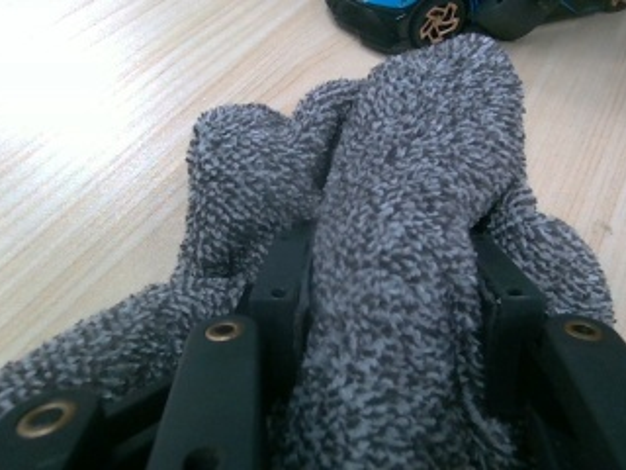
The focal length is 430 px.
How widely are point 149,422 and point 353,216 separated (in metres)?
0.048

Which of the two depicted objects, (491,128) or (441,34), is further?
(441,34)

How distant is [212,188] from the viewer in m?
0.099

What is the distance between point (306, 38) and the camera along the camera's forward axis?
0.175 metres

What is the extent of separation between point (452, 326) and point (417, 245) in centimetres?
1.5

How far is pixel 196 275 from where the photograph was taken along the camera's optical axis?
0.328 ft

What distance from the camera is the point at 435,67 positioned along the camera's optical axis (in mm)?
97

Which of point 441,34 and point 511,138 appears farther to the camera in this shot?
point 441,34

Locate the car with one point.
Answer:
(413,20)

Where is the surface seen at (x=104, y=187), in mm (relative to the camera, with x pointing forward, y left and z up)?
(138, 66, 15)

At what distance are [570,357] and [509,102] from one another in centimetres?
5.7

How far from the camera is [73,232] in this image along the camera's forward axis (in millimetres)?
130

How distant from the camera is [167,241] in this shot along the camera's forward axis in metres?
0.127

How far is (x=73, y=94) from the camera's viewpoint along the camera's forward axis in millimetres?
160

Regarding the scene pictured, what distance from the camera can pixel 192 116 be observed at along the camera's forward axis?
0.153m

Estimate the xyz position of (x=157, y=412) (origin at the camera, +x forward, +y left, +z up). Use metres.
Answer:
(0.066, 0.023, -0.027)

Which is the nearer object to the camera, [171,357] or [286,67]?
[171,357]

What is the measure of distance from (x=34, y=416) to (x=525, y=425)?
0.232 feet
